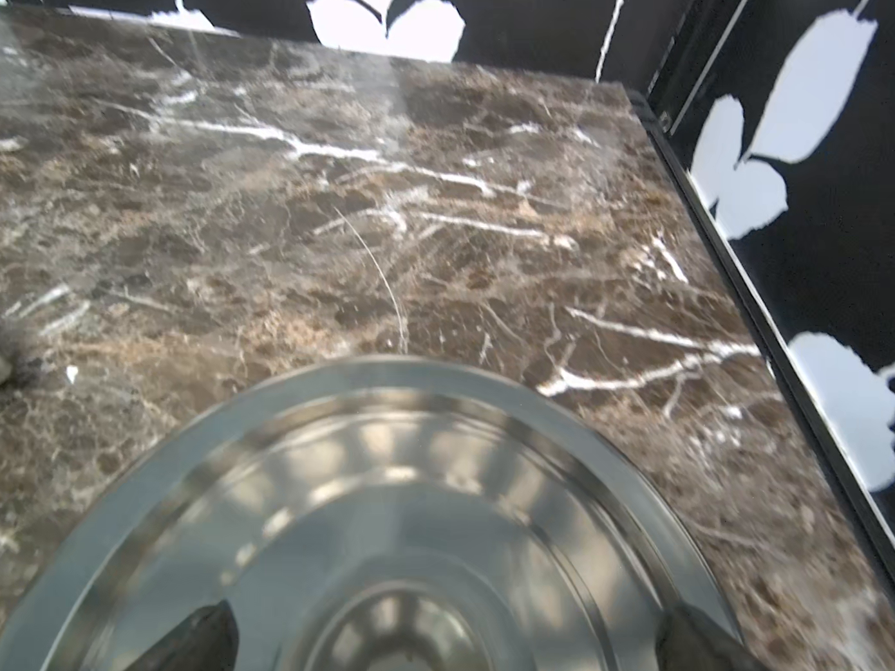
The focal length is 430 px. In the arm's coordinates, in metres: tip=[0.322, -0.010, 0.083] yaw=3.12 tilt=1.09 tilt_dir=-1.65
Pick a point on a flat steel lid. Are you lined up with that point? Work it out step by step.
Flat steel lid: at (364, 487)
Where the gripper would land, going straight down: (424, 649)
Error right in the picture ≈ -0.026 m
Error up in the picture ≈ 0.052 m
Picture right, in the arm's axes = (cos(yaw), sin(yaw)) = (cos(3.12), sin(3.12)) = (-1.000, 0.022)
Picture up, in the arm's axes = (-sin(yaw), cos(yaw)) = (-0.022, -1.000)
Move = error right × picture right + error up × picture up = -0.026 × (-1.000, 0.022) + 0.052 × (-0.022, -1.000) = (0.025, -0.053) m
Goal = tip + move = (0.322, -0.010) + (0.025, -0.053) = (0.347, -0.063) m
Distance to move = √(0.025² + (-0.053)²) = 0.059 m
Lined up (within 0.02 m)? 0.059 ≥ 0.02, so no
